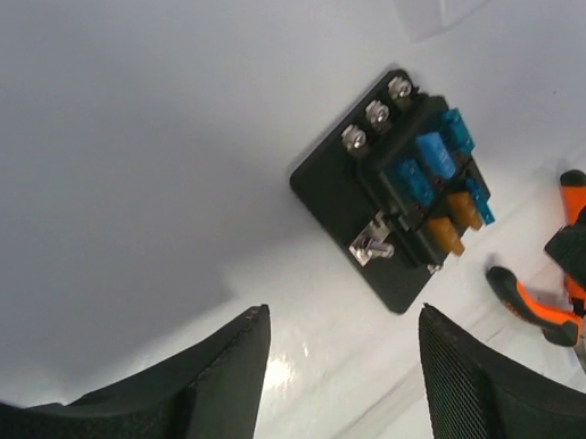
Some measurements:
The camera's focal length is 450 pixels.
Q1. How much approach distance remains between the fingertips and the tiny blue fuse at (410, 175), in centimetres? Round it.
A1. Ignoring sideways offset, the tiny blue fuse at (410, 175) is ahead of the fingertips along the approach axis by 5 cm.

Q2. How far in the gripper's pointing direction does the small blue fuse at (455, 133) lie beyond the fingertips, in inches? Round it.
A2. The fingertips would draw level with the small blue fuse at (455, 133) after a forward move of 3 in.

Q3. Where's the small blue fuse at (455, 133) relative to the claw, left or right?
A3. The small blue fuse at (455, 133) lies to the gripper's right.

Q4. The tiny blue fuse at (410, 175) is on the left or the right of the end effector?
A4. To reach the tiny blue fuse at (410, 175), the hand has to go right.

